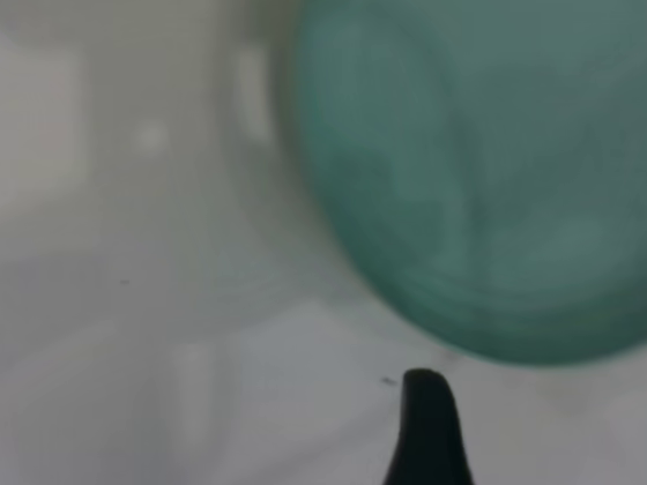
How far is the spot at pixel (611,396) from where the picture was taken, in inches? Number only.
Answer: 12.1
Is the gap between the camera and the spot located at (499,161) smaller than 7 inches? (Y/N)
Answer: N.
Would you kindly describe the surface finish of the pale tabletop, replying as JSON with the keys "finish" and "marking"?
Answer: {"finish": "glossy, with blurry reflections", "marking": "a few small dark specks"}
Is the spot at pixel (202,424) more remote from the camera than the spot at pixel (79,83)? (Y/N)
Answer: Y.
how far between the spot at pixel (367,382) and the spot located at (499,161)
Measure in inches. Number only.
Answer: 3.9
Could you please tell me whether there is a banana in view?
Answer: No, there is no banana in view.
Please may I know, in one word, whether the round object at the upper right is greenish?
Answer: Yes
